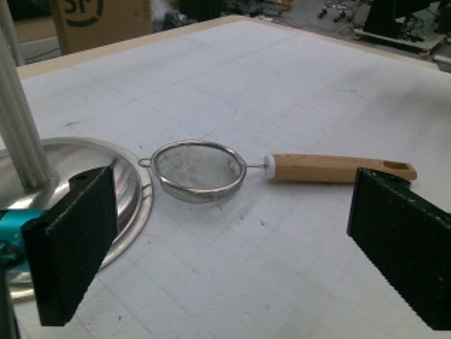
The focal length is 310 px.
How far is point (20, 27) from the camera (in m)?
2.155
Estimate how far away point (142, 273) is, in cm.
17.4
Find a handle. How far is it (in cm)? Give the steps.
Pixel: (304, 168)
Edge pixels: (266, 166), (415, 172)
Span in pixels = √((415 − 266)² + (172 − 166)²) = 149 px
Actual span ≈ 12.0 cm
Distance from the camera = focal length × actual span ÷ span in pixels = 310 × 12.0 ÷ 149 = 25.0 cm
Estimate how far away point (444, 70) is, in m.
0.475
